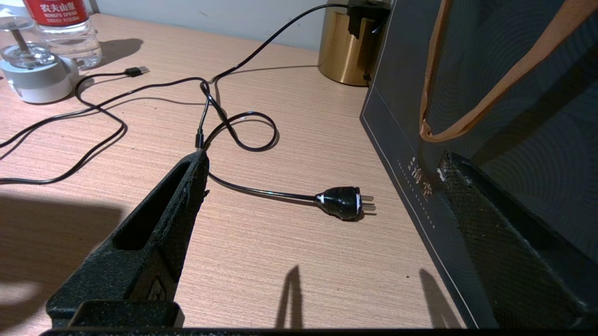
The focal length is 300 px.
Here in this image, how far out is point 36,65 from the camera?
35.3 cm

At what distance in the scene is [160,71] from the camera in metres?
0.469

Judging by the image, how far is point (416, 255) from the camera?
287 mm

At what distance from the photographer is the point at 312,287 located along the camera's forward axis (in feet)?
0.819

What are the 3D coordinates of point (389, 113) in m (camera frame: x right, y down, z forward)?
(0.104, -0.066, 0.354)

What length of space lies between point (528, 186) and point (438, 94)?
4.39 inches

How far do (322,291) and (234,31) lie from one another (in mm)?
532

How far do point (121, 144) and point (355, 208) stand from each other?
0.892 ft

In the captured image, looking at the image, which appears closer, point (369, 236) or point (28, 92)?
point (369, 236)

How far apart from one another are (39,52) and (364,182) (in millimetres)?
420

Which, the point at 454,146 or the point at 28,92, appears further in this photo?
the point at 28,92

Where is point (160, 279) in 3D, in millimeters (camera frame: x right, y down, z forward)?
(-36, 28, 76)

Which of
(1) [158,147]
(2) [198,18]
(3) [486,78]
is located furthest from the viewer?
(2) [198,18]

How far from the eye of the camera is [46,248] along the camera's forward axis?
0.803 ft

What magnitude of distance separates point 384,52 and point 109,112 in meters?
0.349

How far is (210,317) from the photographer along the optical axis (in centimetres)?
22.2

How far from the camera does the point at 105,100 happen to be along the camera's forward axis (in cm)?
39.9

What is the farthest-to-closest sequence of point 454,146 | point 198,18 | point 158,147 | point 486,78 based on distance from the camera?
point 198,18
point 158,147
point 454,146
point 486,78

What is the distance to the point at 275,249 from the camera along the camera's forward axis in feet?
0.894

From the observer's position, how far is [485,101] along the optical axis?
181 millimetres

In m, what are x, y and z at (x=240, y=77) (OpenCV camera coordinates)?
(-0.098, -0.148, 0.486)

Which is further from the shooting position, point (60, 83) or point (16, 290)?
point (60, 83)

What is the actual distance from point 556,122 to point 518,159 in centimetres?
3.2
